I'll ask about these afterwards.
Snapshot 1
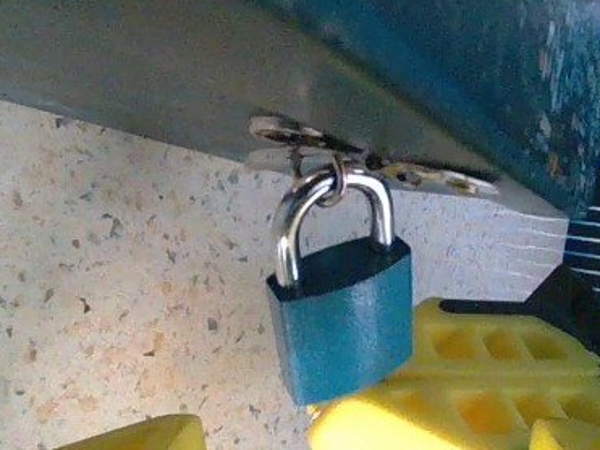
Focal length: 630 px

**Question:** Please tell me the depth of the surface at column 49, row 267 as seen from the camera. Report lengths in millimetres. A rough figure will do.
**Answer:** Roughly 112mm.

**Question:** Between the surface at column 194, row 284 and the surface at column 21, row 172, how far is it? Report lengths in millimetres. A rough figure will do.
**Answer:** Roughly 50mm.

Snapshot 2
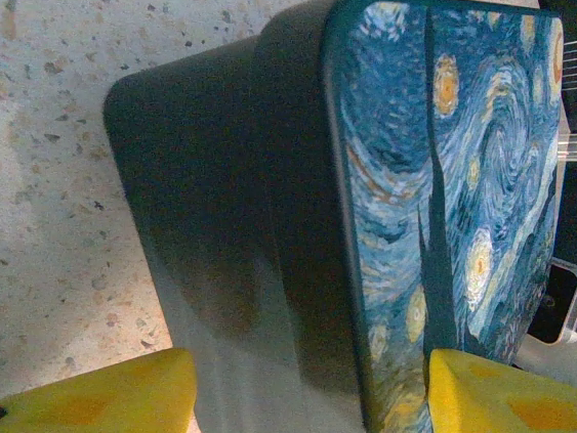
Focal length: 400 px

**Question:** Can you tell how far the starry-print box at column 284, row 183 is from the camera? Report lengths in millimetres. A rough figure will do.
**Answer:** Roughly 64mm.

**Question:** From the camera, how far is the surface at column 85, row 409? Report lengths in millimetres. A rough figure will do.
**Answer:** Roughly 70mm.

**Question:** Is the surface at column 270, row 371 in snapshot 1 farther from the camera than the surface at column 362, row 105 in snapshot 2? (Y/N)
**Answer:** Y.

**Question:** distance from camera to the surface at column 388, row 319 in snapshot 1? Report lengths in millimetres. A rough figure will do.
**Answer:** Roughly 109mm.

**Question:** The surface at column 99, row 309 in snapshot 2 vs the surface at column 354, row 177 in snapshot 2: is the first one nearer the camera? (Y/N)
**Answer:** N.

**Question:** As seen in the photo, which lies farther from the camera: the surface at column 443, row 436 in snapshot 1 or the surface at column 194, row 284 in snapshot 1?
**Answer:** The surface at column 194, row 284 in snapshot 1.

